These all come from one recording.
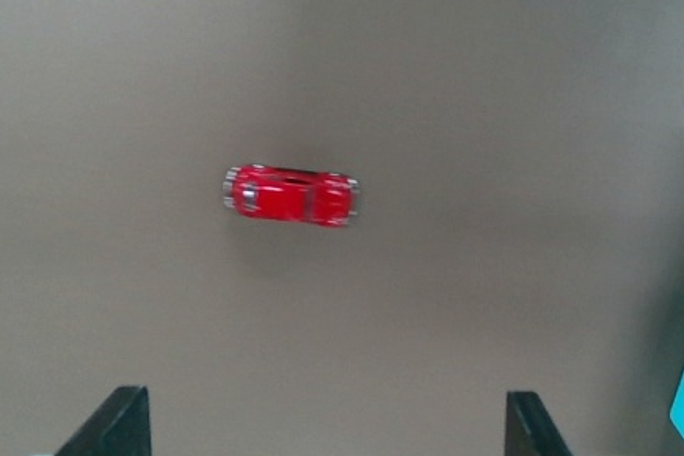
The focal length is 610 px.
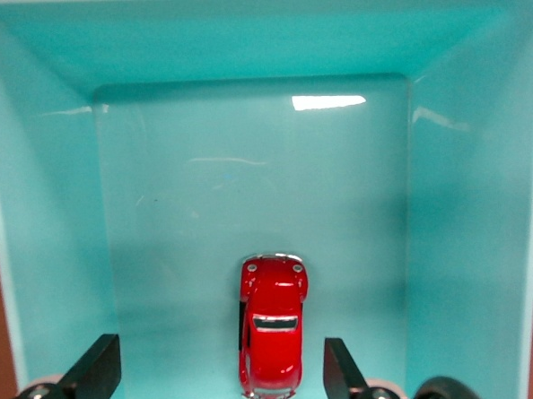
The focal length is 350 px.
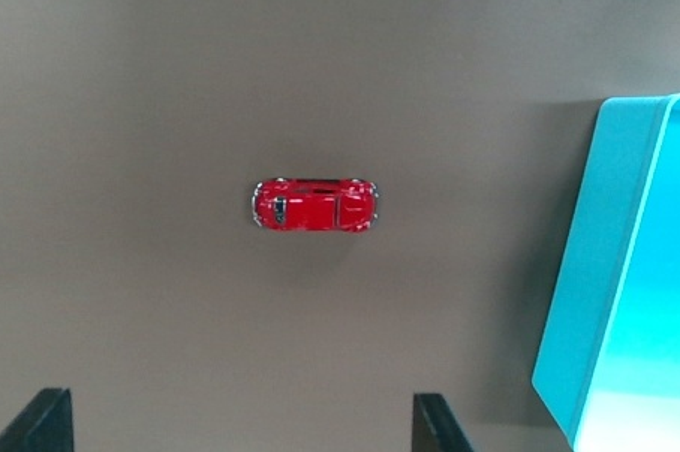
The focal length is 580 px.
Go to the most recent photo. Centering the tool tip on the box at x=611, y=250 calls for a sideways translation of 0.285 metres right.
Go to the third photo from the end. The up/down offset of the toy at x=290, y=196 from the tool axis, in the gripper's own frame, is 0.007 metres up.
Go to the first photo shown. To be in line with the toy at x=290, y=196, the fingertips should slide 0.054 metres left.
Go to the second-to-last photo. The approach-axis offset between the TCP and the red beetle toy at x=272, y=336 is 0.057 metres.
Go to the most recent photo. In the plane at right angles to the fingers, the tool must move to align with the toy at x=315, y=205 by 0.040 metres right and 0.009 metres up.
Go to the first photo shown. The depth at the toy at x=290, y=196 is 0.507 metres.
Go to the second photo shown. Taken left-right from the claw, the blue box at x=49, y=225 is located 0.092 metres left.
